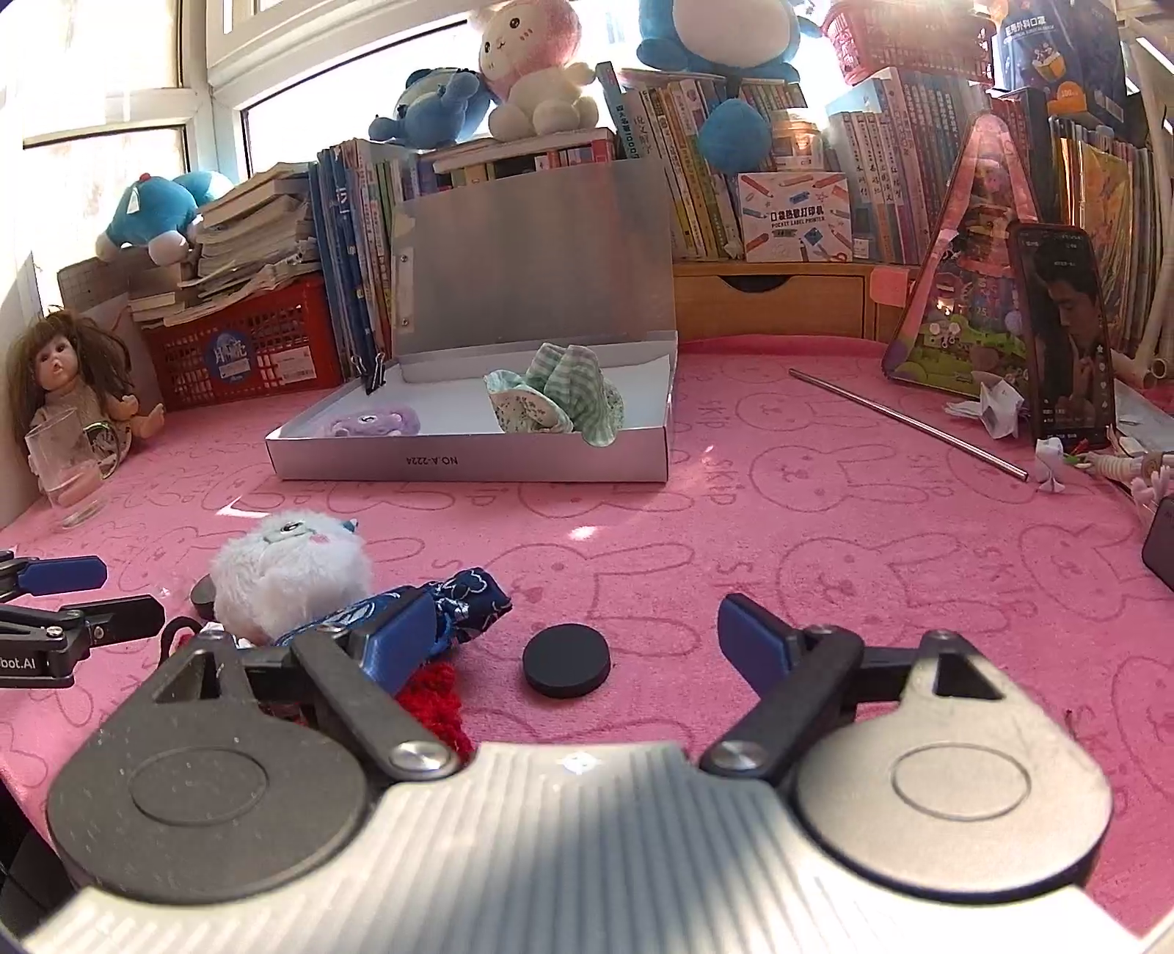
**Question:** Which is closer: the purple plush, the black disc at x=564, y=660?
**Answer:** The black disc.

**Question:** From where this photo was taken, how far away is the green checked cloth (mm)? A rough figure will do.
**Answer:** Approx. 323 mm.

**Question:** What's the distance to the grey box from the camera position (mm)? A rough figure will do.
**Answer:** Approx. 529 mm.

